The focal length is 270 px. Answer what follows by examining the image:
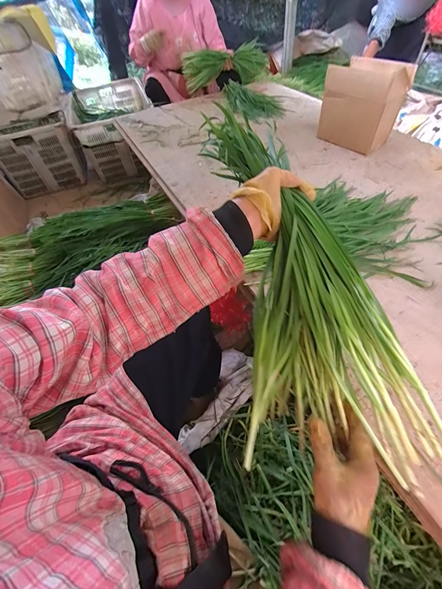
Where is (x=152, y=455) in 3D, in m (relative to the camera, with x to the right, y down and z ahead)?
(-0.101, 0.238, 0.404)

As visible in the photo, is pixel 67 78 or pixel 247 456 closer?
pixel 247 456

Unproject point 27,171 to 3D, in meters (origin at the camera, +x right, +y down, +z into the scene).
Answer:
(-1.084, -0.686, 1.524)

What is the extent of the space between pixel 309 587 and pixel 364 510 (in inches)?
3.37

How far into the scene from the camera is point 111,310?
0.971 ft

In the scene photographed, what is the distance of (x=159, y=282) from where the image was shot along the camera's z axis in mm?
312

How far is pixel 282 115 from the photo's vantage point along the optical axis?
123.0 centimetres

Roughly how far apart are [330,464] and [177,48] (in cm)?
212.4

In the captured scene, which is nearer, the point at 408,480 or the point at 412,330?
the point at 408,480

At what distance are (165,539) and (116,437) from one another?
0.496 ft

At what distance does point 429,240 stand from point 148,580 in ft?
2.70

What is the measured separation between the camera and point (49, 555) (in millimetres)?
185

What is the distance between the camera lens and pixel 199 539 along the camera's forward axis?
0.35m

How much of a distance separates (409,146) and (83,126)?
1501 mm

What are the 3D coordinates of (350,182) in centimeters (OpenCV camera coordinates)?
(40.7, -35.0, 85.4)

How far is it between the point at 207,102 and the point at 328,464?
1.69 metres

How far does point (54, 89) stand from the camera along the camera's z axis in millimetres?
1733

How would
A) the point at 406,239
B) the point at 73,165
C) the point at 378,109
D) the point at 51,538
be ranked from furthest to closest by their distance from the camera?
the point at 73,165, the point at 378,109, the point at 406,239, the point at 51,538

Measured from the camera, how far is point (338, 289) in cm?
31.7

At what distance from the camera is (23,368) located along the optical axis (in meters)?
0.23

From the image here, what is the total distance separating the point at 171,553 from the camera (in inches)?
11.68

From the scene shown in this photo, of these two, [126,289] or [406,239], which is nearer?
[126,289]

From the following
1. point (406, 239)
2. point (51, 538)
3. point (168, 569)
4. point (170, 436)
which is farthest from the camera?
point (406, 239)
